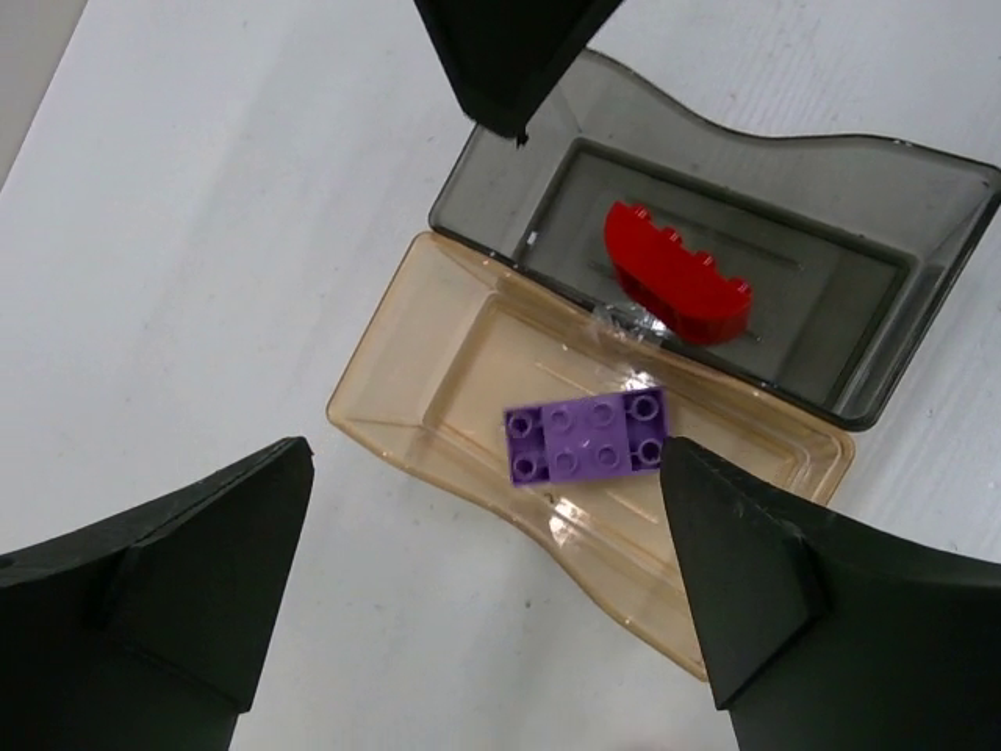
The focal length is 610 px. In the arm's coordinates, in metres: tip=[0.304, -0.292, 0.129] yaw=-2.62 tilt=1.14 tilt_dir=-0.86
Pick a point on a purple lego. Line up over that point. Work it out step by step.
Purple lego: pixel (587, 438)
Going straight down, the gripper lands at: (582, 472)
Error right in the image: about 0.003 m
Error up in the image: about 0.012 m
Image right, in the arm's axes = (cos(yaw), sin(yaw)) = (cos(-2.62), sin(-2.62)) = (-0.867, -0.498)
Image up, in the arm's axes = (-sin(yaw), cos(yaw)) = (0.498, -0.867)
Move = error right * image right + error up * image up = 0.003 * (-0.867, -0.498) + 0.012 * (0.498, -0.867) = (0.003, -0.012) m
Goal = tip + move = (0.304, -0.292) + (0.003, -0.012) = (0.307, -0.304) m
Distance to move = sqrt(0.003^2 + (-0.012)^2) = 0.012 m
Lined up already (within 0.02 m)? 0.012 < 0.02, so yes
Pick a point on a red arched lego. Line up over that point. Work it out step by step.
Red arched lego: pixel (676, 279)
Going straight down, the gripper lands at: (582, 472)
Error right in the image: about 0.041 m
Error up in the image: about 0.065 m
Image right, in the arm's axes = (cos(yaw), sin(yaw)) = (cos(-2.62), sin(-2.62)) = (-0.867, -0.498)
Image up, in the arm's axes = (-sin(yaw), cos(yaw)) = (0.498, -0.867)
Move = error right * image right + error up * image up = 0.041 * (-0.867, -0.498) + 0.065 * (0.498, -0.867) = (-0.003, -0.077) m
Goal = tip + move = (0.304, -0.292) + (-0.003, -0.077) = (0.301, -0.369) m
Distance to move = sqrt((-0.003)^2 + (-0.077)^2) = 0.077 m
Lined up already (within 0.02 m)? 0.077 >= 0.02, so no
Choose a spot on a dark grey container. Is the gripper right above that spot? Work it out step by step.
Dark grey container: pixel (923, 298)
Going straight down, the gripper lands at: (582, 472)
Error right in the image: about 0.110 m
Error up in the image: about 0.042 m
Image right, in the arm's axes = (cos(yaw), sin(yaw)) = (cos(-2.62), sin(-2.62)) = (-0.867, -0.498)
Image up, in the arm's axes = (-sin(yaw), cos(yaw)) = (0.498, -0.867)
Move = error right * image right + error up * image up = 0.110 * (-0.867, -0.498) + 0.042 * (0.498, -0.867) = (-0.074, -0.091) m
Goal = tip + move = (0.304, -0.292) + (-0.074, -0.091) = (0.230, -0.383) m
Distance to move = sqrt((-0.074)^2 + (-0.091)^2) = 0.117 m
Lined up (within 0.02 m)? 0.117 >= 0.02, so no
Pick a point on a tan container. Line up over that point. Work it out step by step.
Tan container: pixel (423, 391)
Going straight down, the gripper lands at: (582, 472)
Error right in the image: about -0.077 m
Error up in the image: about 0.039 m
Image right, in the arm's axes = (cos(yaw), sin(yaw)) = (cos(-2.62), sin(-2.62)) = (-0.867, -0.498)
Image up, in the arm's axes = (-sin(yaw), cos(yaw)) = (0.498, -0.867)
Move = error right * image right + error up * image up = -0.077 * (-0.867, -0.498) + 0.039 * (0.498, -0.867) = (0.086, 0.005) m
Goal = tip + move = (0.304, -0.292) + (0.086, 0.005) = (0.390, -0.287) m
Distance to move = sqrt(0.086^2 + 0.005^2) = 0.086 m
Lined up already (within 0.02 m)? 0.086 >= 0.02, so no
